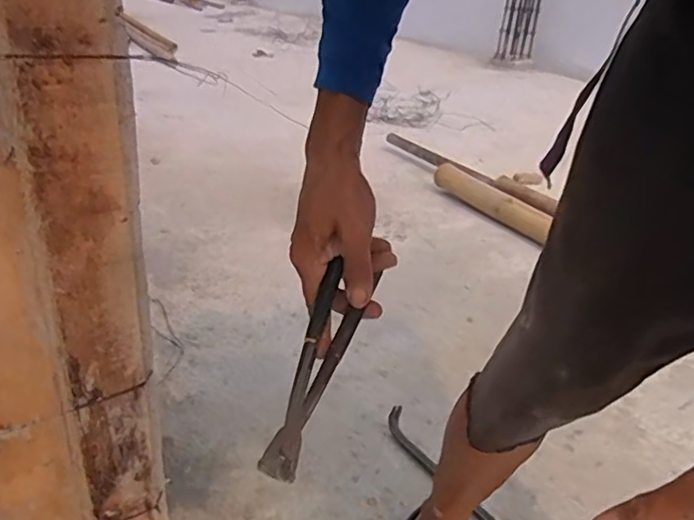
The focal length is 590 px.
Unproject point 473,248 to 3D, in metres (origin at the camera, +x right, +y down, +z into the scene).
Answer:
(0.365, -0.030, 1.823)

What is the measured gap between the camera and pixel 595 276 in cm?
47.3

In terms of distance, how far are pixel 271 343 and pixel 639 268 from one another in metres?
0.961

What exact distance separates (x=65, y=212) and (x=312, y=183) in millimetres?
188

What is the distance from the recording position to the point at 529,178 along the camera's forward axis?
2368mm

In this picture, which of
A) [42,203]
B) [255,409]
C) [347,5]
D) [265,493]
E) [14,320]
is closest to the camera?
[42,203]

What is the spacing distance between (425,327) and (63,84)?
1190 mm

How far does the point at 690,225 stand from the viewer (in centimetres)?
44.9

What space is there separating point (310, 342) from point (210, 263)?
124.9 cm

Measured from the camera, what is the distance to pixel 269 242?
178.1 cm

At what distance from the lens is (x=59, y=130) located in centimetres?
33.3

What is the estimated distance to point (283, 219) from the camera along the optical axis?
1913 mm

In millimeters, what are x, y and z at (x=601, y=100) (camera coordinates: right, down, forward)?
(192, -122, 491)

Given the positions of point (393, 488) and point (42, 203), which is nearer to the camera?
point (42, 203)

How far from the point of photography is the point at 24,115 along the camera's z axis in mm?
319

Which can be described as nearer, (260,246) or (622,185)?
(622,185)

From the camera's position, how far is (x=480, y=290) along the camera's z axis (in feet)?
5.249

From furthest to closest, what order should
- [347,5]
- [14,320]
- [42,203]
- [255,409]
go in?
1. [255,409]
2. [347,5]
3. [14,320]
4. [42,203]

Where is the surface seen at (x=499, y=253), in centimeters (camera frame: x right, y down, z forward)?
(43.1, -1.4, 178.2)

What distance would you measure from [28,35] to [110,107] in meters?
0.058

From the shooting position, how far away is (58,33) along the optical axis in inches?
12.38

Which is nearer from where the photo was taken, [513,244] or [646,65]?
[646,65]

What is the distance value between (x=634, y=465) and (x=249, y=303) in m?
0.879
